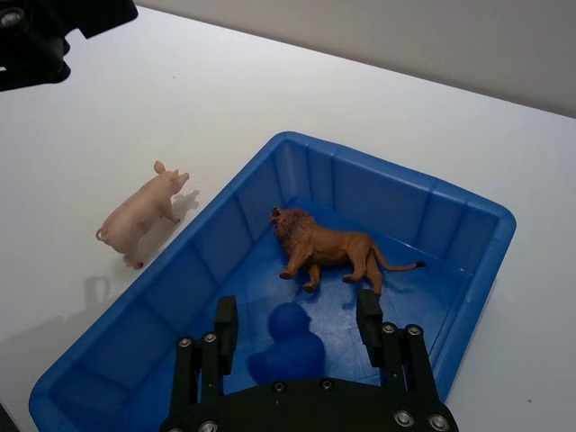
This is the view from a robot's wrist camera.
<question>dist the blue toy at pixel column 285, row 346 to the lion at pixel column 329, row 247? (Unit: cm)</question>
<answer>7.9 centimeters</answer>
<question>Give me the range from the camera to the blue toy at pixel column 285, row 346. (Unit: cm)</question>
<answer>23.2 centimeters</answer>
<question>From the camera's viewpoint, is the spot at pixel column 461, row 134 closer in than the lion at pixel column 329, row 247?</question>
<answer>no</answer>
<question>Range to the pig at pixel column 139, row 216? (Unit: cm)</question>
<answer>29.3 centimeters</answer>
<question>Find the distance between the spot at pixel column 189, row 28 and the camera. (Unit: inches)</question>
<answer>23.0 inches</answer>
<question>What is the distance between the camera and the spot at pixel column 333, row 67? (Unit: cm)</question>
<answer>46.3 centimeters</answer>
